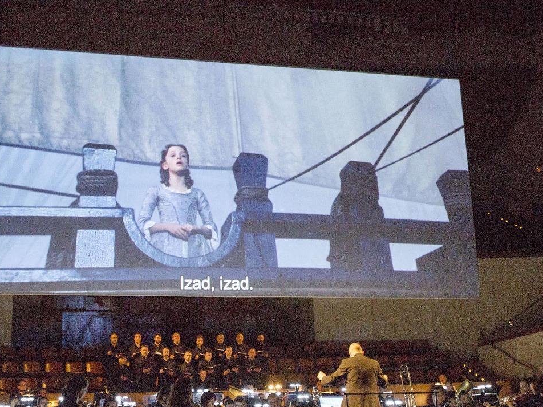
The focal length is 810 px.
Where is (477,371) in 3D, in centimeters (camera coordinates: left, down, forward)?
(-399, 326, 1577)

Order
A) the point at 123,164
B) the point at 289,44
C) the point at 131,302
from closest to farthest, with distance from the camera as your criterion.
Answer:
the point at 123,164
the point at 289,44
the point at 131,302

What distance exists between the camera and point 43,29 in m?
12.5

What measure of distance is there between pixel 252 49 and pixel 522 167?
7.52 meters

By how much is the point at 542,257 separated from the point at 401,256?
8.24 m

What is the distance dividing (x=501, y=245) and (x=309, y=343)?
14.6 feet

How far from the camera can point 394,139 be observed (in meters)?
10.2

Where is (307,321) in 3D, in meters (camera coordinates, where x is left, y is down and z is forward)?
(-0.77, 2.57, 17.52)

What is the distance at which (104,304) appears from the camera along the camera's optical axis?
17.6m

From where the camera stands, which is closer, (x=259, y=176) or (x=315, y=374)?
(x=259, y=176)

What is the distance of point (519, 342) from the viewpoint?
50.5 ft

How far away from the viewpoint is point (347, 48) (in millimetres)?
15303

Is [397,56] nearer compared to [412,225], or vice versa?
[412,225]

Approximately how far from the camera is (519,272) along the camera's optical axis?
1670 cm

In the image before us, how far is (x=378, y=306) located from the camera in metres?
16.9

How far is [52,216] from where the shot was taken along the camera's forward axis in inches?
341

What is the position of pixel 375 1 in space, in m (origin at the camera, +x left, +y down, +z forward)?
(-1.84, -3.58, 14.35)

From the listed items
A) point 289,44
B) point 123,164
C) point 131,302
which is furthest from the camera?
point 131,302

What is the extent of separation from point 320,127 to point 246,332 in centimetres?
967

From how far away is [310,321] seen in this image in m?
17.3

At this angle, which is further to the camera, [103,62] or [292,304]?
[292,304]

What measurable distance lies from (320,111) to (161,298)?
9.48 m

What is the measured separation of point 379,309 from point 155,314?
5.01 metres
